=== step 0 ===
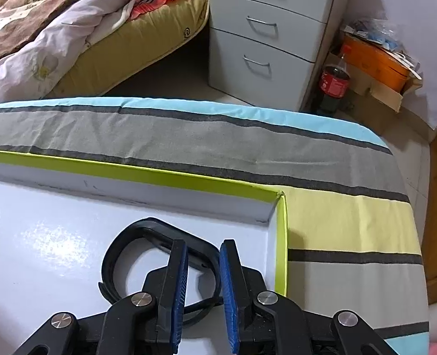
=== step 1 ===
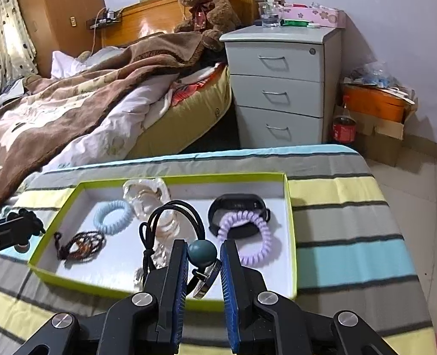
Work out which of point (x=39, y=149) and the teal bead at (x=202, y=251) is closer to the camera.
teal bead at (x=202, y=251)
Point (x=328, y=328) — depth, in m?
0.065
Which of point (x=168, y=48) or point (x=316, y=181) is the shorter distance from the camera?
point (x=316, y=181)
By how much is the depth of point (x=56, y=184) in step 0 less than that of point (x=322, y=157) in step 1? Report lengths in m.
0.196
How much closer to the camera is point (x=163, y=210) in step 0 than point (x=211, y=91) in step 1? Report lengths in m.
0.839
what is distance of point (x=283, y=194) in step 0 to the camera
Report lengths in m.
0.133
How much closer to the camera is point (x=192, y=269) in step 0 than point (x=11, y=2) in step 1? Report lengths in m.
1.353
